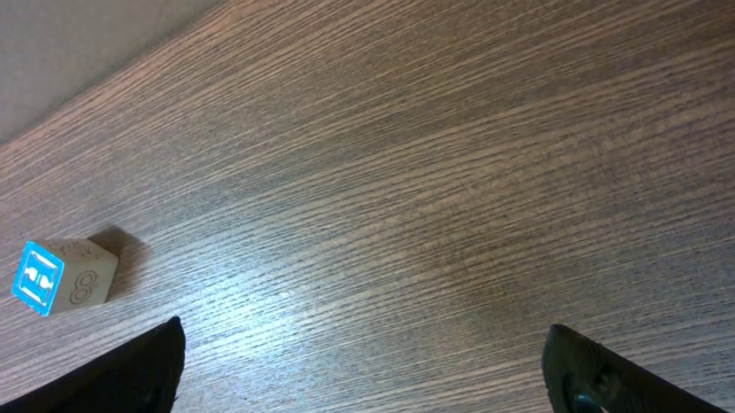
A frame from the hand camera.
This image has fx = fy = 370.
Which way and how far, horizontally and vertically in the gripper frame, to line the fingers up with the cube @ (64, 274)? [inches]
Shift 5.7 in left and 1.3 in down.
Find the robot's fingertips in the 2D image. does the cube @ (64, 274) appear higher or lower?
In the 2D image, the cube @ (64, 274) appears higher than the robot's fingertips.
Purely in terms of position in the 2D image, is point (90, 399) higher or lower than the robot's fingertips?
Point (90, 399) is lower in the 2D image.
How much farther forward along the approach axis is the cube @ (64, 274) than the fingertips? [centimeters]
7.5 cm or so.
